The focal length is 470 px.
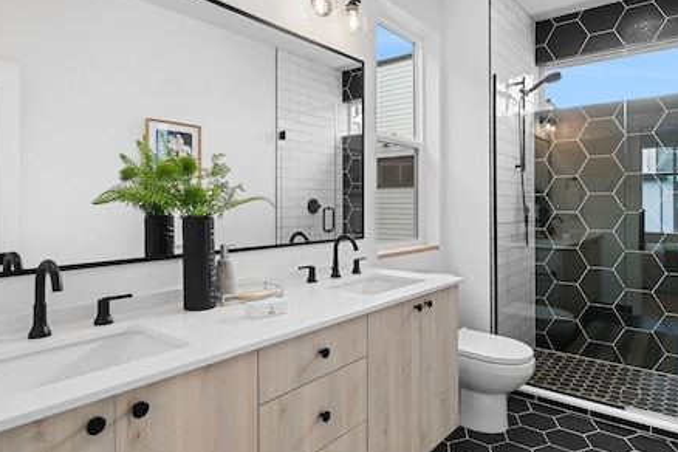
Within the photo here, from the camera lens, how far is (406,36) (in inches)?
117

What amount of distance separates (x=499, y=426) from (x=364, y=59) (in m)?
2.04

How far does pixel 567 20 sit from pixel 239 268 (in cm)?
316

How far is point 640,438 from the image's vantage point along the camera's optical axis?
2277 mm

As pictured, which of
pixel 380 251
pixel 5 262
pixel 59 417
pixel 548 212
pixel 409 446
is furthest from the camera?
pixel 548 212

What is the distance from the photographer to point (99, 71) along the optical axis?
1.43 metres

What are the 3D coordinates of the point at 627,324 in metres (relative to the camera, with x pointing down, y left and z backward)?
(0.66, -1.95, -3.04)

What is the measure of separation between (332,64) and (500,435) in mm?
2047

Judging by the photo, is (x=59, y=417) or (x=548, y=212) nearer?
(x=59, y=417)

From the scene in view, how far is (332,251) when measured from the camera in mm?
2306

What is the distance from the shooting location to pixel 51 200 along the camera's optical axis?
1336mm

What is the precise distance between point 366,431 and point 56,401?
104cm

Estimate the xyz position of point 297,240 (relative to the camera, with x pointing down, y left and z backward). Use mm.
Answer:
(66, 179, -2108)

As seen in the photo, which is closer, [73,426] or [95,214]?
[73,426]

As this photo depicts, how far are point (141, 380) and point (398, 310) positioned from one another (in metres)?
1.02

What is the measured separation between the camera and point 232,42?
1819mm

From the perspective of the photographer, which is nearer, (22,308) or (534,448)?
(22,308)

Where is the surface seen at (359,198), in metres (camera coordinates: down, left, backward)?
(-0.14, -0.12, -2.43)

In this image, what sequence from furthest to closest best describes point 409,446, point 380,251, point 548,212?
point 548,212 > point 380,251 > point 409,446

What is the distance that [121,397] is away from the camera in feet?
3.15

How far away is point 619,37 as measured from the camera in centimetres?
321

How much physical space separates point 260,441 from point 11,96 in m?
1.11

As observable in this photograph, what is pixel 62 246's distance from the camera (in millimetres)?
1365
